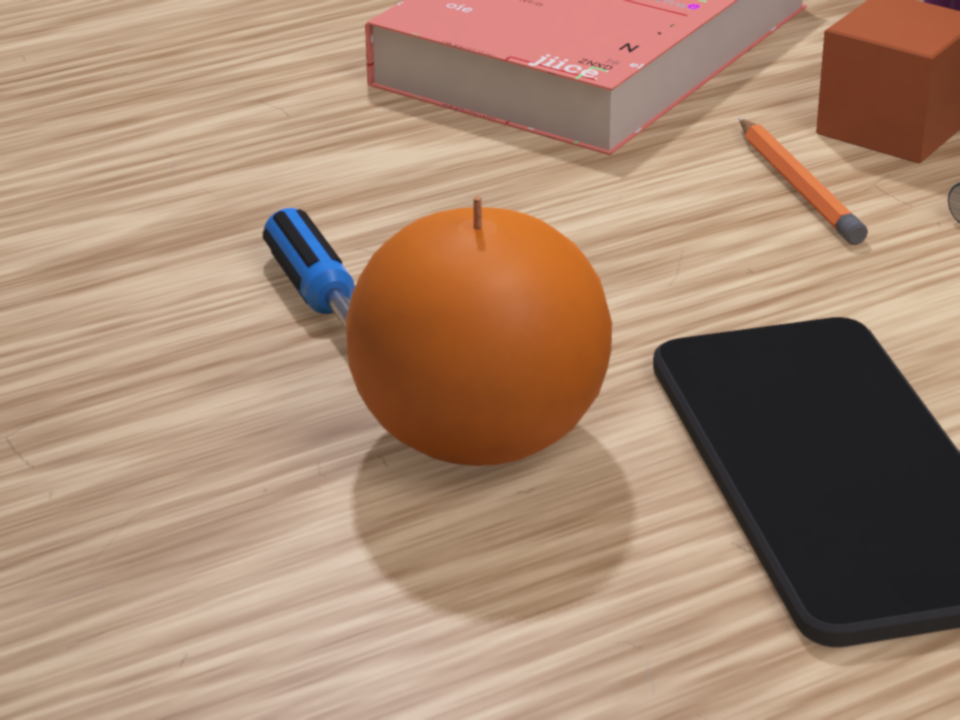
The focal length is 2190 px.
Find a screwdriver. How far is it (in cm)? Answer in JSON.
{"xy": [309, 262], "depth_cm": 75.6}
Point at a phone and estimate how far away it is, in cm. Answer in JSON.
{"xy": [827, 473], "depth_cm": 66.5}
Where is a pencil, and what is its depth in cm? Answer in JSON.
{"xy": [805, 183], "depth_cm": 82.4}
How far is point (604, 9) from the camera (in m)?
0.91
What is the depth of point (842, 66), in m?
0.85
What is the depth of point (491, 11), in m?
0.91
